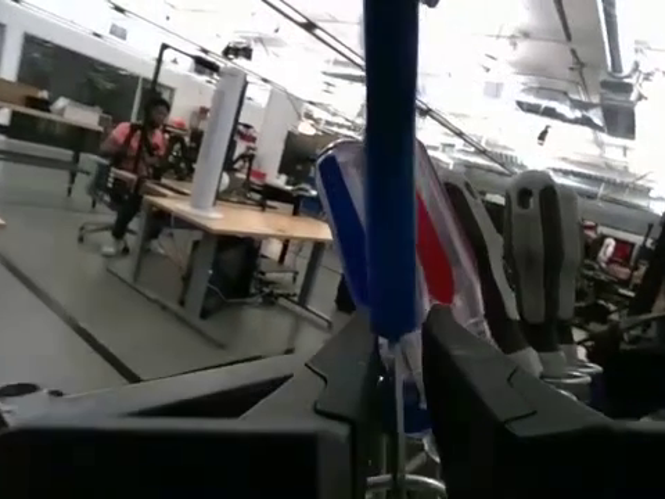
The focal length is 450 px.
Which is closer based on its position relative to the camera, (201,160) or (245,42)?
(201,160)

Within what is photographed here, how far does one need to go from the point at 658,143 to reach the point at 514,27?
185.3 cm

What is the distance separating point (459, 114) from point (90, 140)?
3.908 meters

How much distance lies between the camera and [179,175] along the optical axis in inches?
142.19

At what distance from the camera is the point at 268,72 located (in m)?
4.913

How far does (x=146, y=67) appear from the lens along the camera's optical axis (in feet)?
15.898

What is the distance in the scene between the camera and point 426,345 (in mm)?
94

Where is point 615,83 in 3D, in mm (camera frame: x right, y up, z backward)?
(2584, 1511, -3903)

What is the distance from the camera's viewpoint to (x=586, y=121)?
4.374 meters

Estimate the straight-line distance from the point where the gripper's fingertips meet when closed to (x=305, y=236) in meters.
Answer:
3.139

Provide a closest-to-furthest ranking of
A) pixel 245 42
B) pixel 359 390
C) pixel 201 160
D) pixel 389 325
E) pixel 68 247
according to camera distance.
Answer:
pixel 359 390 → pixel 389 325 → pixel 201 160 → pixel 68 247 → pixel 245 42

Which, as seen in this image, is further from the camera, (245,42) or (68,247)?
(245,42)

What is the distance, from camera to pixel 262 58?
488.8cm

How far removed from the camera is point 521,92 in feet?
15.040

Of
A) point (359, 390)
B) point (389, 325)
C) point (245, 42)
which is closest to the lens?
point (359, 390)

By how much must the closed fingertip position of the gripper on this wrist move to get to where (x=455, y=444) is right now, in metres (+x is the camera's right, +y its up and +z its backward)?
(0.004, -0.014, 0.032)

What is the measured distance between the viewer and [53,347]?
2.456m

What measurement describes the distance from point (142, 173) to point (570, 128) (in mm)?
4055

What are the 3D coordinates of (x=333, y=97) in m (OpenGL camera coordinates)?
(0.015, 1.648, -4.900)

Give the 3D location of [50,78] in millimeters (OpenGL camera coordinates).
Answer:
(-2819, 1716, -4681)

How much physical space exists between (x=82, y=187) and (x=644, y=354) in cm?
592.0

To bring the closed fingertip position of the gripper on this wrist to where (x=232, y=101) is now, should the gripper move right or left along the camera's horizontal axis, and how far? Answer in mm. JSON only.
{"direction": "left", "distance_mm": 630}

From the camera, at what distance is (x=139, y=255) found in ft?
11.399

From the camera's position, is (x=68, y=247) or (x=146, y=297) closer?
(x=146, y=297)

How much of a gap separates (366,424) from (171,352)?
2.898 meters

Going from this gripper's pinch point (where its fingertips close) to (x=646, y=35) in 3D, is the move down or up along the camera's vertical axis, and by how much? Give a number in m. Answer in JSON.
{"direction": "up", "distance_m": 1.702}

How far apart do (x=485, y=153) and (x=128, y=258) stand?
364.6 cm
